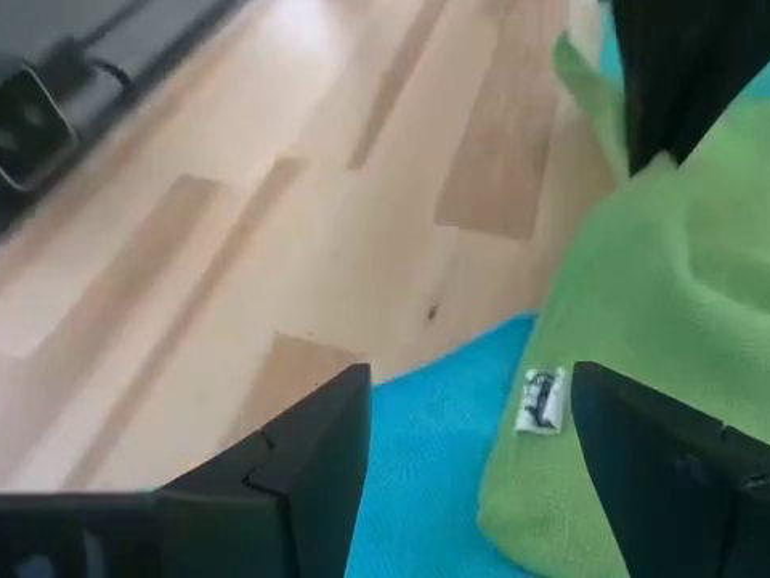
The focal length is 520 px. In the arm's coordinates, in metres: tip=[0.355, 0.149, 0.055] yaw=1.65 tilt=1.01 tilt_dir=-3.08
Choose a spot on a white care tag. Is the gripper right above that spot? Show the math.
White care tag: pixel (543, 400)
Going straight down, the gripper lands at: (447, 486)
Offset right in the image ≈ 0.032 m
Offset up in the image ≈ 0.027 m
Image right, in the arm's axes = (cos(yaw), sin(yaw)) = (cos(1.65), sin(1.65)) = (-0.079, 0.997)
Image up, in the arm's axes = (-sin(yaw), cos(yaw)) = (-0.997, -0.079)
Move = offset right * image right + offset up * image up = 0.032 * (-0.079, 0.997) + 0.027 * (-0.997, -0.079) = (-0.029, 0.030) m
New position = tip + move = (0.355, 0.149) + (-0.029, 0.030) = (0.326, 0.179) m
Length of the move = sqrt((-0.029)^2 + 0.030^2) = 0.042 m
Lined up (within 0.02 m)? 0.042 >= 0.02, so no
